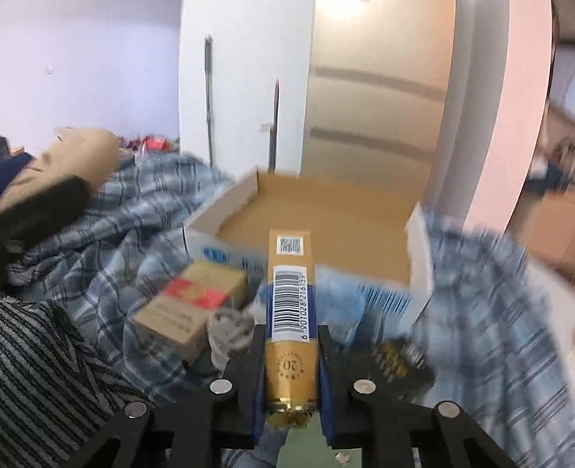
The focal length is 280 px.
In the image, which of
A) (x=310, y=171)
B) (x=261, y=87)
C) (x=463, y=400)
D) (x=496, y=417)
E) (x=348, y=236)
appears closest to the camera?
(x=496, y=417)

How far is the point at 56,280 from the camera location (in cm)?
20.8

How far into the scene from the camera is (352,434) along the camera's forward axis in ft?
0.194

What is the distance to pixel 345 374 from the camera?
0.266ft

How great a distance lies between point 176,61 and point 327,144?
2961mm

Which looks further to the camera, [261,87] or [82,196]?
[261,87]

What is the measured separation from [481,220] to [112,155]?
4.489 feet

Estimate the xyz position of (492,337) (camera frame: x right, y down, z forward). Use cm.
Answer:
(19.3, 9.1, 19.8)

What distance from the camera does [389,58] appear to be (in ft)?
2.668

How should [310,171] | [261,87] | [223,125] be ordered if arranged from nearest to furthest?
[310,171], [261,87], [223,125]

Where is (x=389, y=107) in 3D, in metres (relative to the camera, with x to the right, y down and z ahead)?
(0.368, -0.468, 0.905)

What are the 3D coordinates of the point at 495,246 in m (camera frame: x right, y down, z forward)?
(0.325, 0.011, 0.350)

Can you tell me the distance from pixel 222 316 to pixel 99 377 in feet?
0.335

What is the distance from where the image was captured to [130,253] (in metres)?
0.271

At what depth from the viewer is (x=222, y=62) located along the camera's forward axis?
142.1 cm

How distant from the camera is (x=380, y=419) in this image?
0.059 metres

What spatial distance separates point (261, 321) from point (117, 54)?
3.214m

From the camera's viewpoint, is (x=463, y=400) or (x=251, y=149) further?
(x=251, y=149)

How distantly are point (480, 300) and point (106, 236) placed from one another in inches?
16.88

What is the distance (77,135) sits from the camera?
0.097m

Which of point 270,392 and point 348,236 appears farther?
point 348,236

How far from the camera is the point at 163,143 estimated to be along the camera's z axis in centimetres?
275.4

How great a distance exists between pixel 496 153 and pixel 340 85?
708mm
